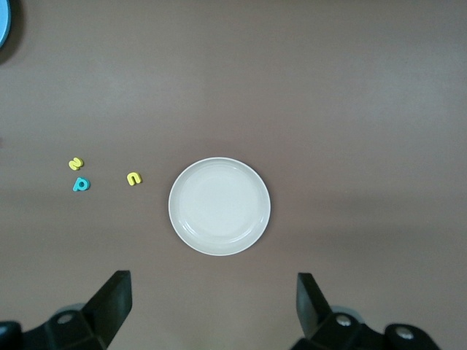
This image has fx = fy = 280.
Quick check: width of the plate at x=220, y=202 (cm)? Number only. 19.9
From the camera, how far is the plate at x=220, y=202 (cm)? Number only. 56.6
